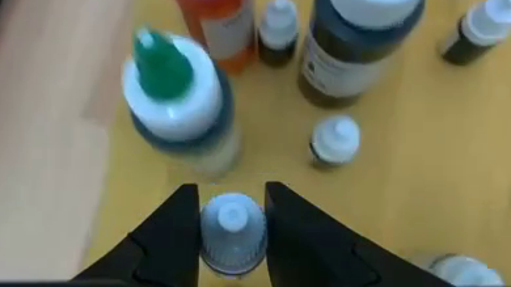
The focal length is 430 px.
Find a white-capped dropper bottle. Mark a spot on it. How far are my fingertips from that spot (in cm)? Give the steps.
Where the fingertips would meet: pixel (236, 205), depth ≈ 11.0 cm
White-capped dropper bottle: pixel (232, 233), depth ≈ 9.0 cm
Ahead = object depth - fingertip depth = 9.0 - 11.0 = -2.0 cm
Right of the fingertips ≈ -0.3 cm
Down from the fingertips ≈ 0.3 cm
Total distance = √(ahead² + right² + down²) = √((-2.0)² + (-0.3)² + 0.3²) = 2.0 cm
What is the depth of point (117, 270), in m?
0.063
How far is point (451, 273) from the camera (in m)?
0.150
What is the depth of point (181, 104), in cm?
11.7
